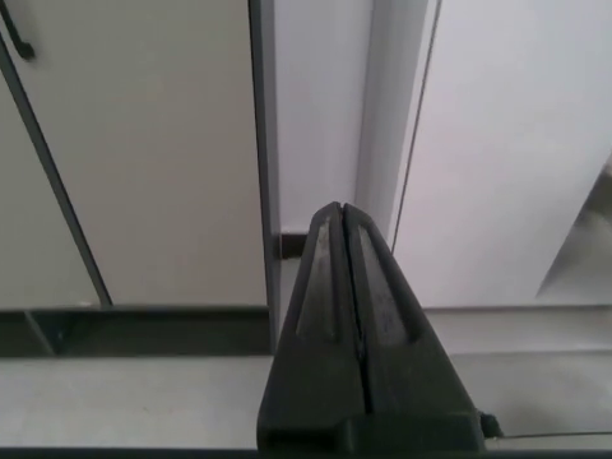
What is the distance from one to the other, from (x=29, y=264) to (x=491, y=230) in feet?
1.963

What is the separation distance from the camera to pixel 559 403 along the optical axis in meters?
0.660

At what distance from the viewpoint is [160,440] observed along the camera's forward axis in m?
0.603

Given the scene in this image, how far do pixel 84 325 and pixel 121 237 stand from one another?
0.869ft

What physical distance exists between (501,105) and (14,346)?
773 millimetres

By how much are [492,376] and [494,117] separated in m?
0.451

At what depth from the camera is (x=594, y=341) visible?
0.723 meters

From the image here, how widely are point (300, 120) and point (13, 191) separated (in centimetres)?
42.2

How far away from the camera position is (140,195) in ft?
1.591

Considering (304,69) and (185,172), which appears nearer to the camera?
(185,172)

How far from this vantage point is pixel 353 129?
72.4 cm

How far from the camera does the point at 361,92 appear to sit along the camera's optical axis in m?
0.685

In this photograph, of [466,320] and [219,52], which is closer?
[219,52]

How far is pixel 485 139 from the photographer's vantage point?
18.16 inches

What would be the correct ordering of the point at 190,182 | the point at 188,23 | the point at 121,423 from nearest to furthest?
the point at 188,23 < the point at 190,182 < the point at 121,423

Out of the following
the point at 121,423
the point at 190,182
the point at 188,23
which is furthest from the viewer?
the point at 121,423

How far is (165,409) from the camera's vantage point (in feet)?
2.076

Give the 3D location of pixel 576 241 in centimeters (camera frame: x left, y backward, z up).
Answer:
(-47.1, -72.6, -2.1)

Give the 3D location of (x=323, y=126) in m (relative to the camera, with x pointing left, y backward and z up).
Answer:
(-0.029, -0.719, 0.175)

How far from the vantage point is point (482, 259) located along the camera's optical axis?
0.575 meters

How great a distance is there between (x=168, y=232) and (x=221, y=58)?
226 millimetres

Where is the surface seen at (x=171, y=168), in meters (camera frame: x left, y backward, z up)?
(0.148, -0.464, 0.067)

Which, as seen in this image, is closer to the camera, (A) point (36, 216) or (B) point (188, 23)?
(B) point (188, 23)
